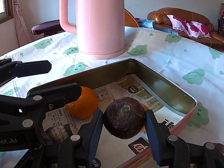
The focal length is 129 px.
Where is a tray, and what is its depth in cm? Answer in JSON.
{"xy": [165, 85], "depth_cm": 19.6}
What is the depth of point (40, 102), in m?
0.08
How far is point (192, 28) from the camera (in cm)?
213.5
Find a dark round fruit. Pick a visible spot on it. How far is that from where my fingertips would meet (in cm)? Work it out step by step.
Where the fingertips would meet: pixel (124, 115), depth ≈ 12.9 cm
Dark round fruit: pixel (124, 121), depth ≈ 10.5 cm
Ahead = object depth - fingertip depth = 10.5 - 12.9 = -2.4 cm
Right of the fingertips ≈ 0.0 cm
Down from the fingertips ≈ -0.1 cm
Total distance = √(ahead² + right² + down²) = √((-2.4)² + 0.0² + (-0.1)²) = 2.4 cm
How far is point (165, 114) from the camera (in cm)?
19.0
